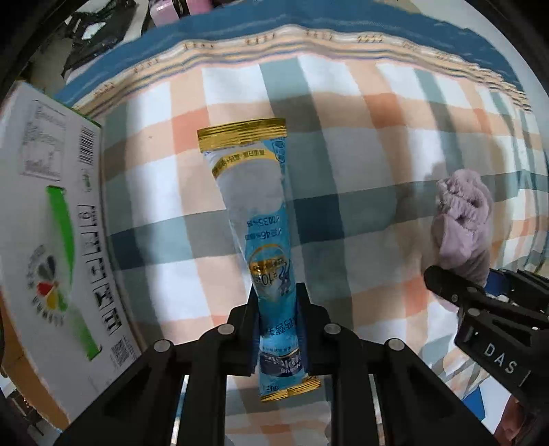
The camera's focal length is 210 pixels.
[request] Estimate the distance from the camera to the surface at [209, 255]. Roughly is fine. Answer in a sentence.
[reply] It's roughly 117 millimetres from the lens.
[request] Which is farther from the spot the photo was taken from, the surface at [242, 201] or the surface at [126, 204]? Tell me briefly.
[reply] the surface at [126, 204]
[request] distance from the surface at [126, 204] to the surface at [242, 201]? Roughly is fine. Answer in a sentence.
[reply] I get 89 millimetres.
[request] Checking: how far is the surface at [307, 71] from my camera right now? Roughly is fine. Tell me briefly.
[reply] Somewhere near 108 millimetres.
